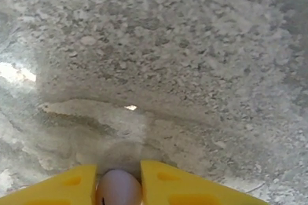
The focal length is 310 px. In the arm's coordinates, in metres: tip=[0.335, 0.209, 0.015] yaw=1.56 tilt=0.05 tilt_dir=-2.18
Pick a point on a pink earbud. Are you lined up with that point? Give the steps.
Pink earbud: pixel (118, 203)
Spot straight below the gripper: (118, 176)
Offset right in the picture ≈ 0.000 m
Offset up in the picture ≈ 0.001 m
Picture right, in the arm's axes = (cos(yaw), sin(yaw)) = (cos(1.56), sin(1.56)) = (0.011, 1.000)
Picture up, in the arm's axes = (-sin(yaw), cos(yaw)) = (-1.000, 0.011)
Move = offset right × picture right + offset up × picture up = 0.000 × (0.011, 1.000) + 0.001 × (-1.000, 0.011) = (-0.001, 0.000) m
New position = tip + move = (0.335, 0.209) + (-0.001, 0.000) = (0.334, 0.209) m
Length of the move = √((-0.001)² + 0.000²) = 0.001 m
Lined up (within 0.02 m)? 0.001 < 0.02, so yes
